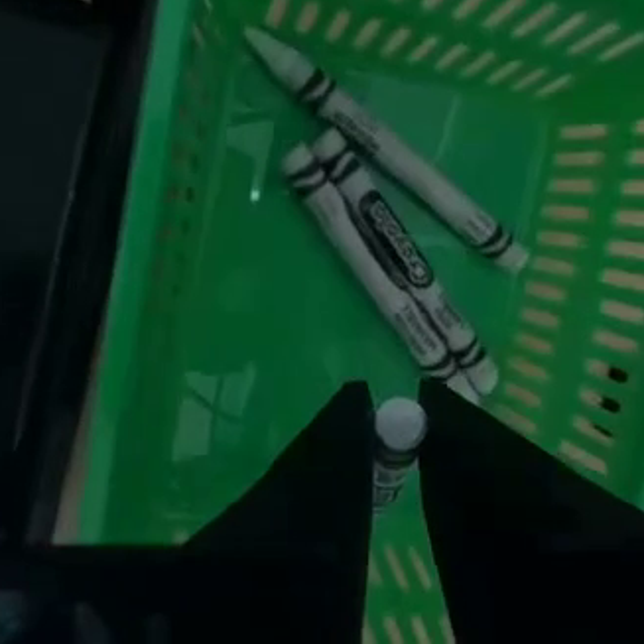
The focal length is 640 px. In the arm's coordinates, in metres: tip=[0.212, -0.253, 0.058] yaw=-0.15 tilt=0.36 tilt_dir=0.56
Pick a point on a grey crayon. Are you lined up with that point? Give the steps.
Grey crayon: pixel (394, 440)
Spot straight below the gripper: (314, 340)
Offset right in the image ~ -0.007 m (measured parallel to the ground, though from here the point appears right of the landing spot)
Offset up in the image ~ 0.000 m
Image right, in the arm's axes = (cos(yaw), sin(yaw)) = (cos(-0.15), sin(-0.15)) = (0.989, -0.149)
Image up, in the arm's axes = (-sin(yaw), cos(yaw)) = (0.149, 0.989)
Move = offset right * image right + offset up * image up = -0.007 * (0.989, -0.149) + 0.000 * (0.149, 0.989) = (-0.007, 0.001) m
Goal = tip + move = (0.212, -0.253) + (-0.007, 0.001) = (0.205, -0.252) m
Distance to move = sqrt((-0.007)**2 + 0.001**2) = 0.007 m
Lined up (within 0.02 m)? 0.007 < 0.02, so yes
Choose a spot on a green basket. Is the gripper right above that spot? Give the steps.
Green basket: pixel (633, 192)
Spot straight below the gripper: (314, 340)
Offset right in the image ~ 0.065 m
Offset up in the image ~ 0.038 m
Image right, in the arm's axes = (cos(yaw), sin(yaw)) = (cos(-0.15), sin(-0.15)) = (0.989, -0.149)
Image up, in the arm's axes = (-sin(yaw), cos(yaw)) = (0.149, 0.989)
Move = offset right * image right + offset up * image up = 0.065 * (0.989, -0.149) + 0.038 * (0.149, 0.989) = (0.070, 0.028) m
Goal = tip + move = (0.212, -0.253) + (0.070, 0.028) = (0.282, -0.225) m
Distance to move = sqrt(0.070**2 + 0.028**2) = 0.075 m
Lined up (within 0.02 m)? 0.075 >= 0.02, so no
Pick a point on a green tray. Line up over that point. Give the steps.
Green tray: pixel (633, 231)
Spot straight below the gripper: (314, 340)
Offset right in the image ~ 0.064 m
Offset up in the image ~ 0.029 m
Image right, in the arm's axes = (cos(yaw), sin(yaw)) = (cos(-0.15), sin(-0.15)) = (0.989, -0.149)
Image up, in the arm's axes = (-sin(yaw), cos(yaw)) = (0.149, 0.989)
Move = offset right * image right + offset up * image up = 0.064 * (0.989, -0.149) + 0.029 * (0.149, 0.989) = (0.068, 0.019) m
Goal = tip + move = (0.212, -0.253) + (0.068, 0.019) = (0.280, -0.234) m
Distance to move = sqrt(0.068**2 + 0.019**2) = 0.071 m
Already lined up (within 0.02 m)? 0.071 >= 0.02, so no
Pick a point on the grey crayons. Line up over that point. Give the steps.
Grey crayons: pixel (385, 249)
Spot straight below the gripper: (314, 340)
Offset right in the image ~ 0.015 m
Offset up in the image ~ 0.025 m
Image right, in the arm's axes = (cos(yaw), sin(yaw)) = (cos(-0.15), sin(-0.15)) = (0.989, -0.149)
Image up, in the arm's axes = (-sin(yaw), cos(yaw)) = (0.149, 0.989)
Move = offset right * image right + offset up * image up = 0.015 * (0.989, -0.149) + 0.025 * (0.149, 0.989) = (0.019, 0.022) m
Goal = tip + move = (0.212, -0.253) + (0.019, 0.022) = (0.231, -0.231) m
Distance to move = sqrt(0.019**2 + 0.022**2) = 0.029 m
Already lined up (within 0.02 m)? 0.029 >= 0.02, so no
